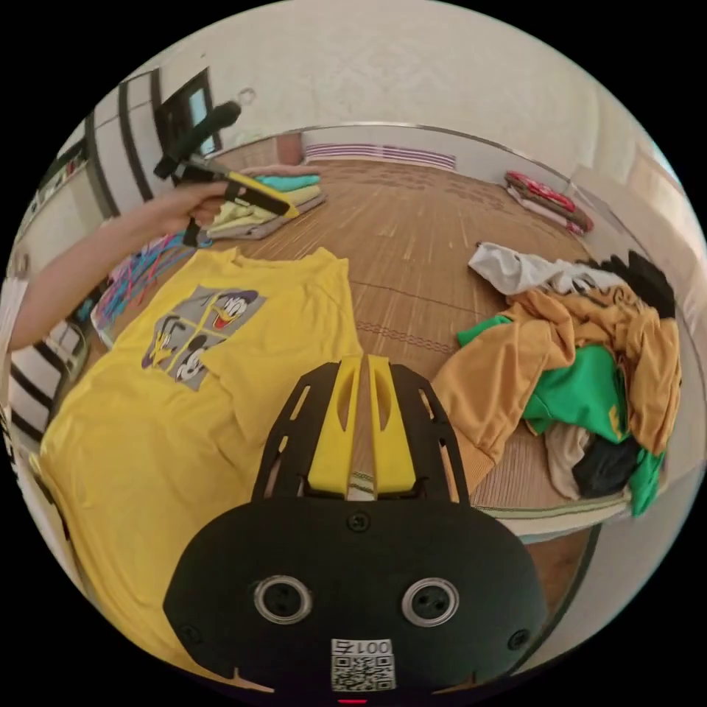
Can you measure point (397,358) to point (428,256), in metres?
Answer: approximately 0.299 m
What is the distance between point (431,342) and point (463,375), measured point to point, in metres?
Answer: approximately 0.087 m
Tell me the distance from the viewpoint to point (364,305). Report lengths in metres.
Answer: approximately 0.333 m
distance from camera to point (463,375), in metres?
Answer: approximately 0.221 m
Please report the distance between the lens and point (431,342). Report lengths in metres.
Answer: approximately 0.295 m
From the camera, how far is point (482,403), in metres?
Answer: approximately 0.196 m
